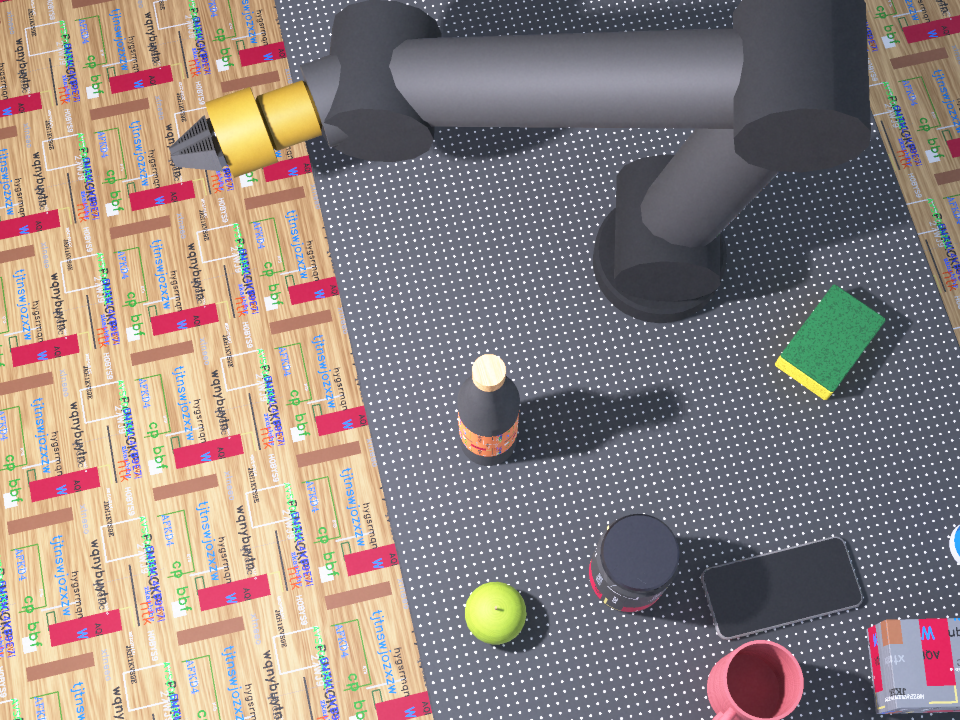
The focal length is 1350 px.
Question: What depth does the camera see the phone seen at (781, 588) at?
Answer: 1.37 m.

Question: What depth does the camera see the bottle seen at (488, 412) at?
Answer: 1.26 m.

Question: What depth does the camera see the sponge seen at (830, 342) at?
Answer: 1.42 m.

Question: What depth does the camera see the spot at (782, 155) at?
Answer: 1.11 m.

Question: What depth does the camera see the spot at (294, 191) at?
Answer: 2.25 m.

Question: What depth does the camera see the spot at (801, 69) at?
Answer: 1.05 m.

Question: Estimate depth: the spot at (416, 359).
Answer: Maybe 1.45 m.

Question: Please tell me the depth of the jar seen at (634, 562) as seen from the camera.
Answer: 1.26 m or so.

